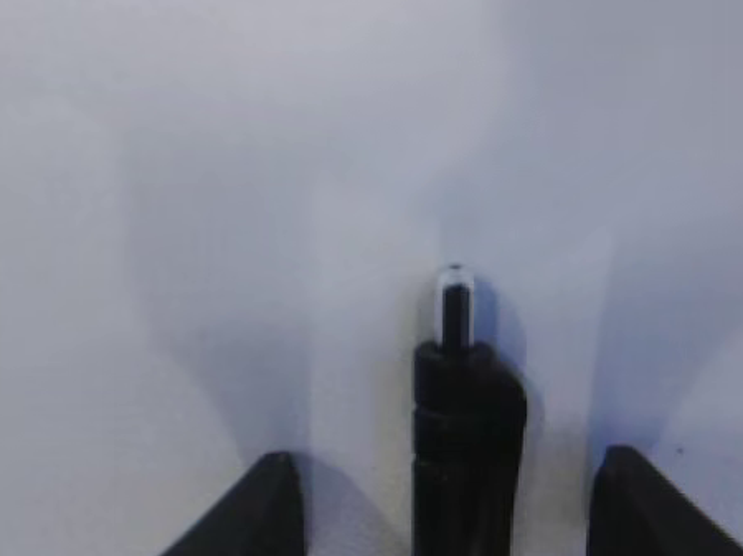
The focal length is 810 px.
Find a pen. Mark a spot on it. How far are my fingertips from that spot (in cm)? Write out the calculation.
Where the fingertips would meet: pixel (442, 473), depth ≈ 12.1 cm
Pen: pixel (464, 484), depth ≈ 11.2 cm
Forward = object depth - fingertip depth = 11.2 - 12.1 = -0.9 cm
Right of the fingertips ≈ 0.3 cm
Down from the fingertips ≈ 0.0 cm
Total distance = √(forward² + right² + down²) = √((-0.9)² + 0.3² + 0.0²) = 0.9 cm
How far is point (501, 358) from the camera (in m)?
0.118
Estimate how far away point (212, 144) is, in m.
0.108
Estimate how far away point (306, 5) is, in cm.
10.5
